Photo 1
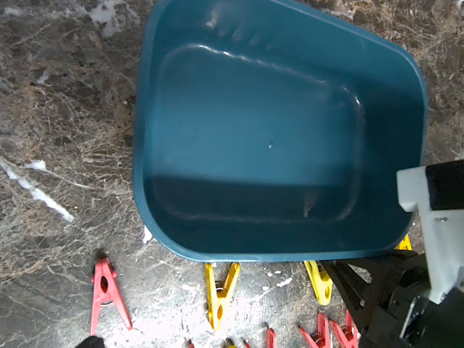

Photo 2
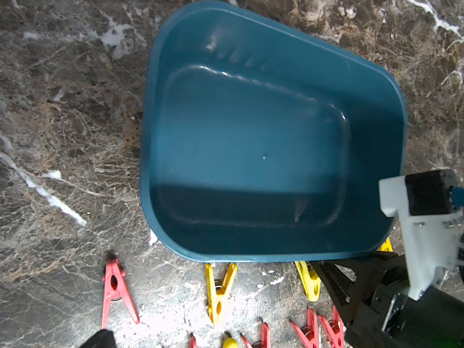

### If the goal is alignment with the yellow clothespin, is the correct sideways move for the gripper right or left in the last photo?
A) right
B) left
A

